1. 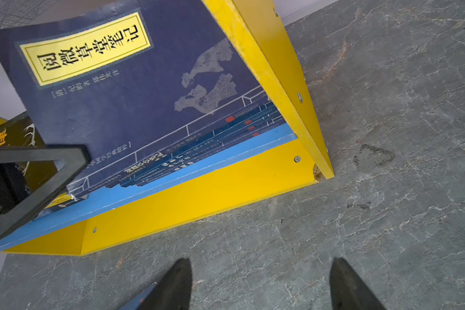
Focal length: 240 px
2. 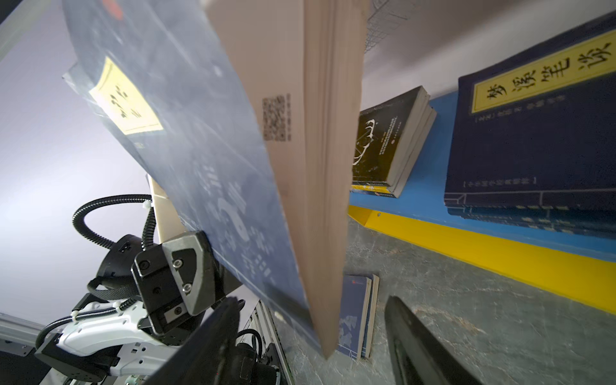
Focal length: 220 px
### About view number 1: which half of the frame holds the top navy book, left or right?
left

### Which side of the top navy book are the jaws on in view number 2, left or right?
left

